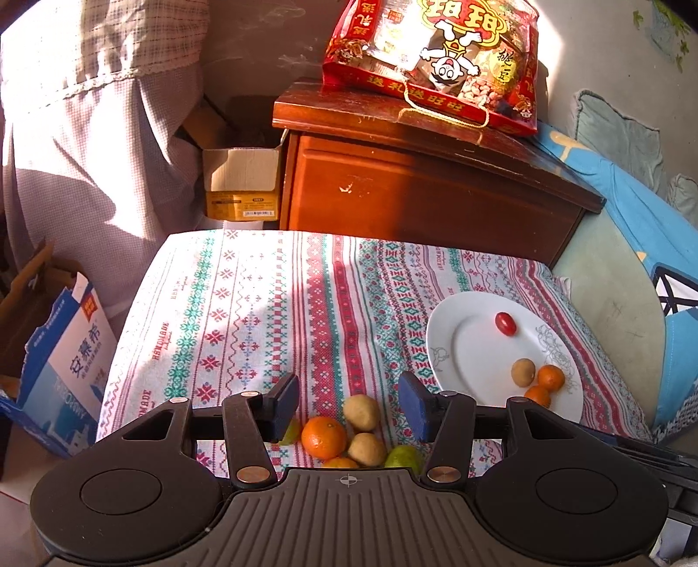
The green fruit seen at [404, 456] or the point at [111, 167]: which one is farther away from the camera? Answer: point at [111, 167]
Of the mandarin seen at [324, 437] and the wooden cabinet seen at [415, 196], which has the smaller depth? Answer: mandarin
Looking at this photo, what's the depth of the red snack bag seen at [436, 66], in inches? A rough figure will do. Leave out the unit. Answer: 17
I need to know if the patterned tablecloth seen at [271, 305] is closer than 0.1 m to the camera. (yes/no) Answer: no
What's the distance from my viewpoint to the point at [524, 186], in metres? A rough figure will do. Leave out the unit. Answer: 0.38
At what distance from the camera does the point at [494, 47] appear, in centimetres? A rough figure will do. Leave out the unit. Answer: 38
